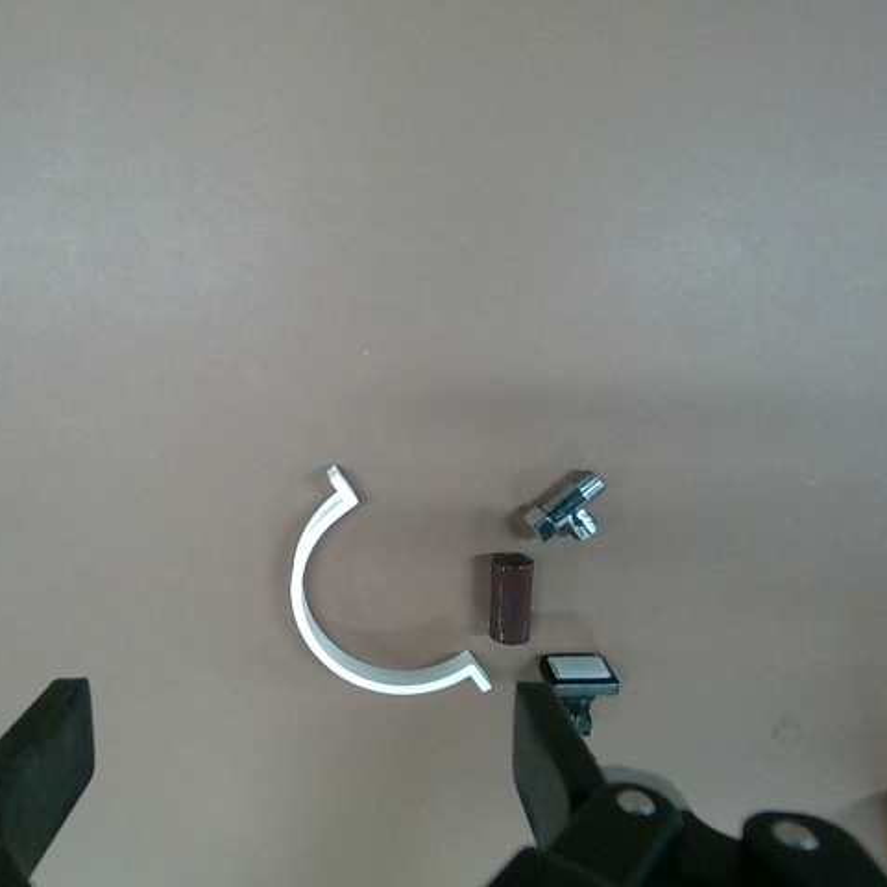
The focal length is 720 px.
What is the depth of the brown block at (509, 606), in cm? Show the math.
Real size ≈ 6.5 cm
Endpoints: (508, 643), (512, 553)
Size in pixels = √((512 − 508)² + (643 − 553)²) = 90 px
Depth = focal length × real size ÷ size in pixels = 720 × 6.5 ÷ 90 = 52.0 cm
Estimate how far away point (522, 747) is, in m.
0.143
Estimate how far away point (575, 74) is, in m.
0.465
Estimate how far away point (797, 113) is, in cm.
47.4
